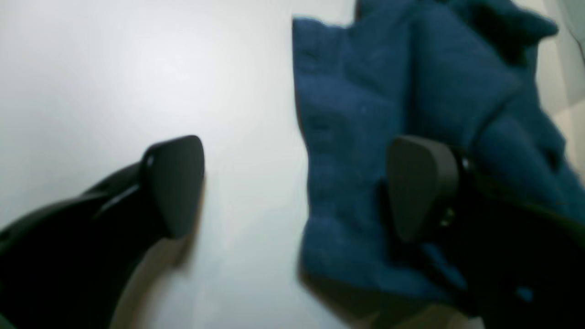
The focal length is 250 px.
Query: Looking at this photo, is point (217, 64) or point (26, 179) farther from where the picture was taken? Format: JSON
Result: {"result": "point (217, 64)"}
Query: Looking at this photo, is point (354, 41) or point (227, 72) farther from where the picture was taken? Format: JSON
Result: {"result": "point (354, 41)"}
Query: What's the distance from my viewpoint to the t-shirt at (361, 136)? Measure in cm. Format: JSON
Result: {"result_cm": 15.2}
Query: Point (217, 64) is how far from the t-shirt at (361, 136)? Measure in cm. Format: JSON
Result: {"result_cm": 9.7}
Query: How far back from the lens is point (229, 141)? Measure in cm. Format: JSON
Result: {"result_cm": 14.0}
